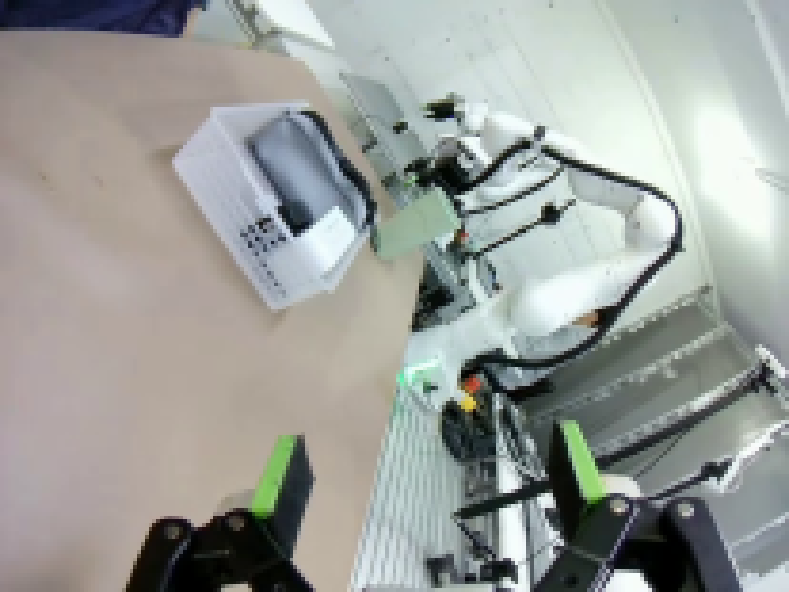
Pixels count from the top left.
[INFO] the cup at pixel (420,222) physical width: 0.079m
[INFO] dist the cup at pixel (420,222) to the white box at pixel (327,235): 0.369m
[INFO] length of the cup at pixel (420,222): 0.168m
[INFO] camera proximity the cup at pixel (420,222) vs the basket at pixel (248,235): the basket
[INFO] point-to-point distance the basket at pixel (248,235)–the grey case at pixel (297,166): 0.187m
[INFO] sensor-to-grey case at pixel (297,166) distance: 0.567m
